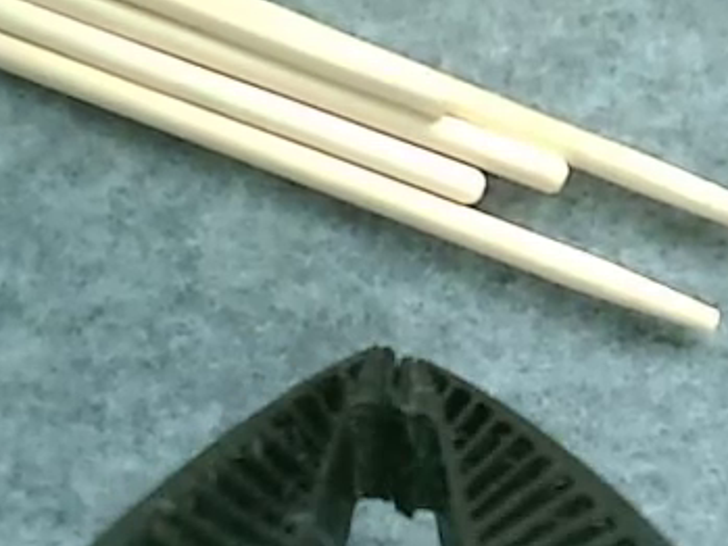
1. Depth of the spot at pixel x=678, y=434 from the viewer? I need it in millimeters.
137
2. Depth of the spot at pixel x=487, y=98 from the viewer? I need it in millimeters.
138
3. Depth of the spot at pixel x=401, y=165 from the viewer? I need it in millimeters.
139
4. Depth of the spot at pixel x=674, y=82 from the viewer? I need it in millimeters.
142
